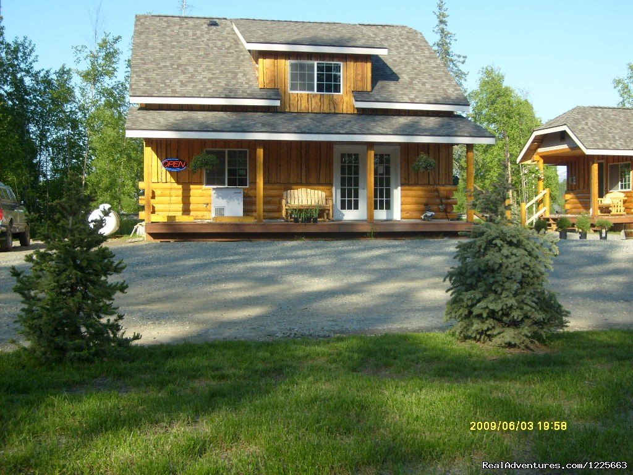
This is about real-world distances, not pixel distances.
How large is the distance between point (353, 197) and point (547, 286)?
34.6 ft

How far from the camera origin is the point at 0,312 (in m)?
8.45

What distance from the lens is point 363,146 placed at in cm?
2038

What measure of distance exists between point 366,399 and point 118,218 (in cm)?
2071

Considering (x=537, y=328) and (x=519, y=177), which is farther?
(x=519, y=177)

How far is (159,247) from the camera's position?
53.8 ft

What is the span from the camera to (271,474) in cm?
347

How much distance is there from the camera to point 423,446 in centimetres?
384

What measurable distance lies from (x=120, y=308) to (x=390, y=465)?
6.00m

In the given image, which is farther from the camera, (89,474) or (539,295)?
(539,295)

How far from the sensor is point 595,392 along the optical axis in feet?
15.9

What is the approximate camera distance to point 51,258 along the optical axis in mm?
5672

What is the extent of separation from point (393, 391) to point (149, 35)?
20335 millimetres

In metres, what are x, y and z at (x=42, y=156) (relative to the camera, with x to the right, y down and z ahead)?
(-15.52, -4.60, 35.38)

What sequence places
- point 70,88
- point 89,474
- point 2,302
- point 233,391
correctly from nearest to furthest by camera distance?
point 89,474, point 233,391, point 2,302, point 70,88

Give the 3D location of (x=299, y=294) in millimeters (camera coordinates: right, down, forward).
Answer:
(-281, 934, 10320)

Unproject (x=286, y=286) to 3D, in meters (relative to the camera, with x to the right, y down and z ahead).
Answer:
(-0.53, 0.86, 11.11)

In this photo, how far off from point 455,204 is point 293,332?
14.5m

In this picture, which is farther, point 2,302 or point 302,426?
point 2,302

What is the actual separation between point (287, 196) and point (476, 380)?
14.4 metres

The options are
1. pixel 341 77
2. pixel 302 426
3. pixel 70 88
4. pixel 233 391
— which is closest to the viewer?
pixel 302 426

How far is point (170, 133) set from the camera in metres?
17.3

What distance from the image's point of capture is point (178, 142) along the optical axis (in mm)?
19359
